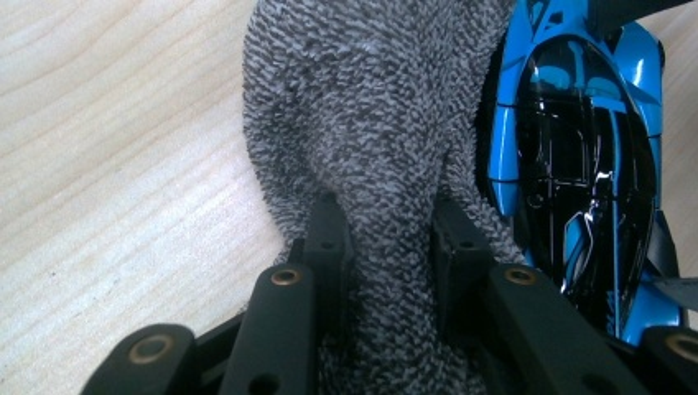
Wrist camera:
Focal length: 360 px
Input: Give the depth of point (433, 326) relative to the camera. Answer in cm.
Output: about 7.1 cm
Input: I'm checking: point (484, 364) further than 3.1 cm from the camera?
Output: yes
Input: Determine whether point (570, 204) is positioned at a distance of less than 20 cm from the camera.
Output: yes
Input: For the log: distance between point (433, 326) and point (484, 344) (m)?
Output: about 0.010 m
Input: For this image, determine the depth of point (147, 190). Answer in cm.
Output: about 11.4 cm
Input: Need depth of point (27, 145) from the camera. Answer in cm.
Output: about 11.1 cm
